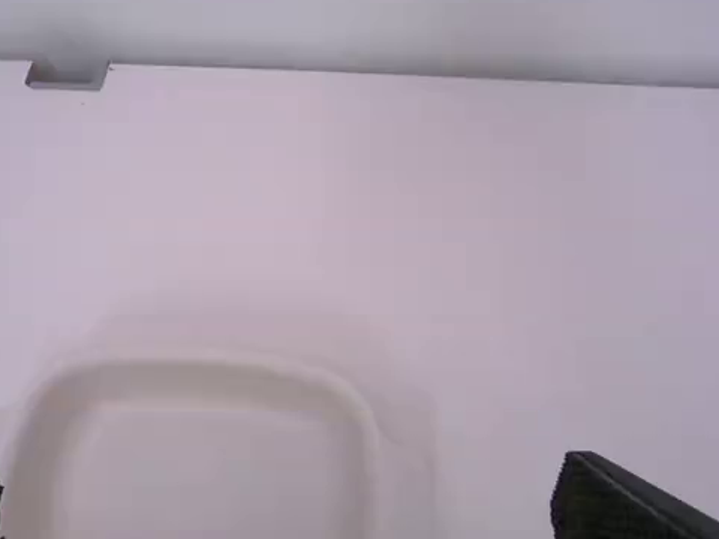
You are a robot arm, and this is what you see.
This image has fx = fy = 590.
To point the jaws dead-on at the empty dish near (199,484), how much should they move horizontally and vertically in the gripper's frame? 4.3 centimeters left / 17.1 centimeters down
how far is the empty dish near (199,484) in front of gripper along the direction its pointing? 16.8 centimeters
